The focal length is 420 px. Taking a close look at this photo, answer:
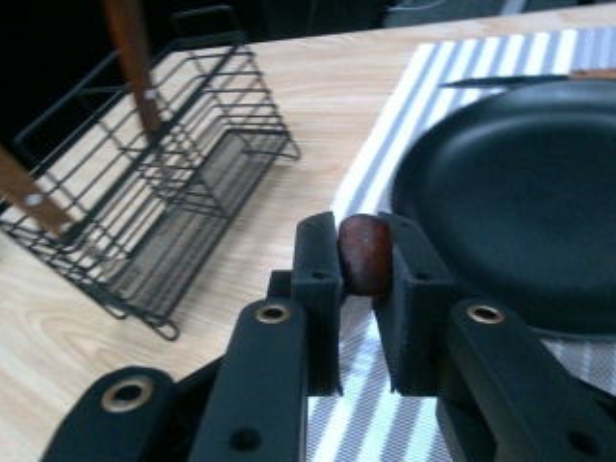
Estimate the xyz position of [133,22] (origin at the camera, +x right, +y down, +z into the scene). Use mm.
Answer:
(-86, -104, 207)

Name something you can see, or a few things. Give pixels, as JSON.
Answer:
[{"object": "wire rack", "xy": [158, 164]}]

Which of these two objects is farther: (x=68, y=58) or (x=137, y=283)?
(x=68, y=58)

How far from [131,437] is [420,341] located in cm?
5.2

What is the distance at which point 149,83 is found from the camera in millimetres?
236

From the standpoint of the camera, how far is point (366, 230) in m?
0.095

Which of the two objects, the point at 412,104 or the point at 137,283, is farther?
the point at 412,104

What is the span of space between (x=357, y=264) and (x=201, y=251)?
0.972ft

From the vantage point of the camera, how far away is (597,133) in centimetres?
28.8

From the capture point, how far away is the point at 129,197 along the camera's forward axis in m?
0.466

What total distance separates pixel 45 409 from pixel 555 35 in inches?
21.51

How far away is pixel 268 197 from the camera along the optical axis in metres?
0.385

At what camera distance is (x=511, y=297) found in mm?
230

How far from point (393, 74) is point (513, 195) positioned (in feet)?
0.741

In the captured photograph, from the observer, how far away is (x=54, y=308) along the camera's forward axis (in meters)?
0.387

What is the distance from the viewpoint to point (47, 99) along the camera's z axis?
1.261 metres

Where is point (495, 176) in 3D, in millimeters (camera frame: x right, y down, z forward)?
(134, -39, 297)

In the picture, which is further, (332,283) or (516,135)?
(516,135)
